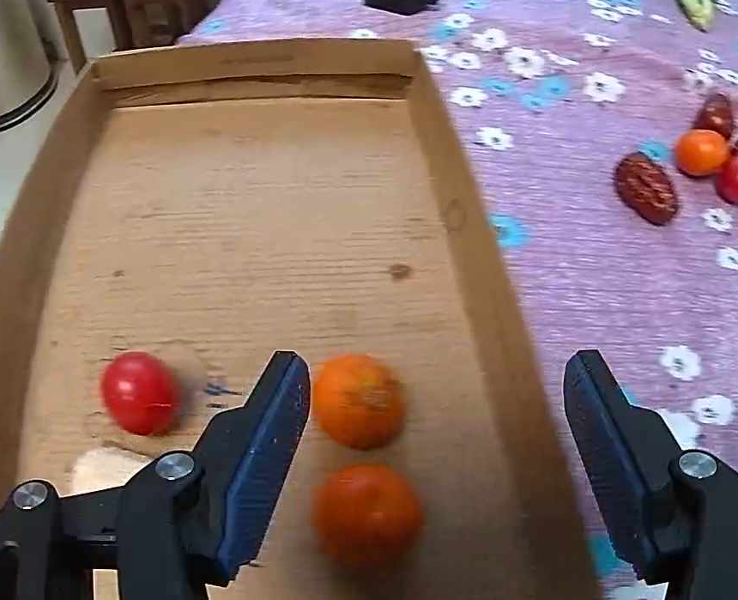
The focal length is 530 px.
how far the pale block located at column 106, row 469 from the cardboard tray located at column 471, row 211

17.9 cm

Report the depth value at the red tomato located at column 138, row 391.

16.5 cm

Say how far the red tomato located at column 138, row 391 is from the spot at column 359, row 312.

9.7 cm

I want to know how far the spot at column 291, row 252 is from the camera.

23.7 cm

